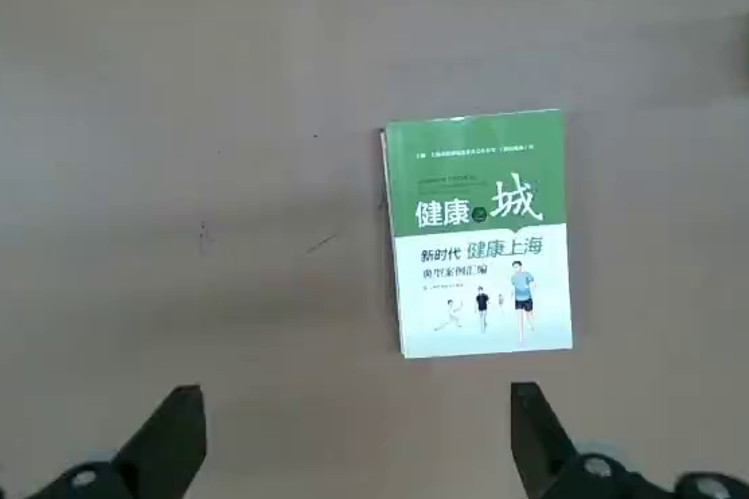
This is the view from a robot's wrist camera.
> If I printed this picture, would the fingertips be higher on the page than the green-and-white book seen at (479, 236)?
No.
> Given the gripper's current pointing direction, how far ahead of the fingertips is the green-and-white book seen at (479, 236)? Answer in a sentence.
The along-axis distance from the fingertips to the green-and-white book seen at (479, 236) works out to 36.4 cm.
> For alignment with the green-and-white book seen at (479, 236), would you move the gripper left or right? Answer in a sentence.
To reach the green-and-white book seen at (479, 236), the hand has to go right.
